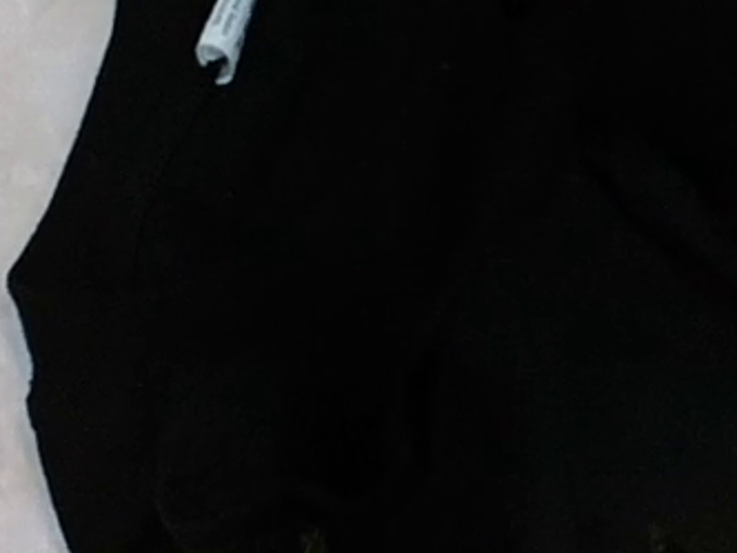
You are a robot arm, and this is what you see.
Distance between the spot at pixel (695, 469) and the spot at pixel (509, 396) please
[m] Format: JSON
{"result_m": 0.042}
the depth at the spot at pixel (509, 396)? [m] Format: JSON
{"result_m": 0.140}
What's the straight distance from the spot at pixel (245, 416) over to the spot at pixel (635, 360)? [m] Format: JSON
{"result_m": 0.074}
the spot at pixel (389, 516) further than 0.27 meters from cam
Format: JSON
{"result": false}
Under 0.29 meters from the camera, the spot at pixel (695, 469)? Format: JSON
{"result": true}
How far does the spot at pixel (322, 334) lie from the point of view of this shot? [m] Format: JSON
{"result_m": 0.146}
Estimate how far from the lens the spot at pixel (245, 416) is. [m] Format: JSON
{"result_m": 0.138}
What's the z-distance of the spot at pixel (300, 483) from the camera? [m] Format: JSON
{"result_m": 0.137}
